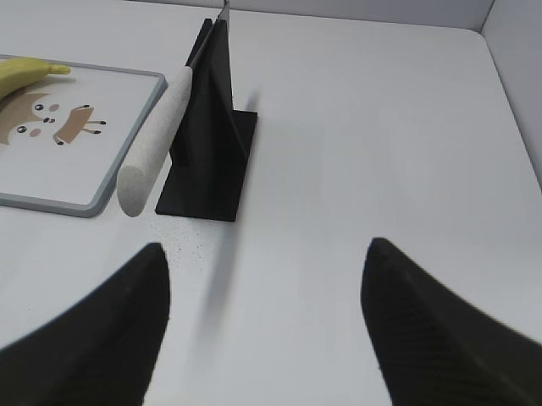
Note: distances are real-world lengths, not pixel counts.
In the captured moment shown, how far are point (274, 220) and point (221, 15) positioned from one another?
206mm

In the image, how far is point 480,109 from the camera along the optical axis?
521 mm

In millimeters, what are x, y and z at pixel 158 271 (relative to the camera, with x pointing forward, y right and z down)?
(107, -29, 21)

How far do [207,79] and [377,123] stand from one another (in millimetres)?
229

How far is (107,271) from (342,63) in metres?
0.401

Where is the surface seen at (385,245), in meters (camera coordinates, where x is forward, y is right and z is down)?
(0.108, 0.029, 0.015)

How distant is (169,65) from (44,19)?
22.5cm

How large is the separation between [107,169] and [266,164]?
0.166m

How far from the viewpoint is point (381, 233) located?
39.9 cm

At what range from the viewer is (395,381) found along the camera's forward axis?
0.096m

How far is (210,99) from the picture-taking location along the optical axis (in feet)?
1.237

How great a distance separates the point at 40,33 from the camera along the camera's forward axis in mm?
594

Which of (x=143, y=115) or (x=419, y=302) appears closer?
(x=419, y=302)

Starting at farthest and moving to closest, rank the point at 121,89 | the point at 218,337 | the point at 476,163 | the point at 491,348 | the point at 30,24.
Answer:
the point at 30,24, the point at 121,89, the point at 476,163, the point at 218,337, the point at 491,348

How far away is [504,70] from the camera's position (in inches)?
22.34

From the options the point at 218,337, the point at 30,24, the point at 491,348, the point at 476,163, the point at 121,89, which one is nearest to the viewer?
the point at 491,348

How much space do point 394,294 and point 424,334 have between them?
1.5 cm

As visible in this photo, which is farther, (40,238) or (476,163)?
(476,163)

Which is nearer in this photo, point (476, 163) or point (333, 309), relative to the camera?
point (333, 309)

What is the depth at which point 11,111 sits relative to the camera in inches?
19.07

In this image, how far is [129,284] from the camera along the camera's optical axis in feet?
0.297

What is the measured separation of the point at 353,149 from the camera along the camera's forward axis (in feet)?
1.541

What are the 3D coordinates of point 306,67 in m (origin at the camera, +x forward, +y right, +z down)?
(0.566, 0.046, -0.164)
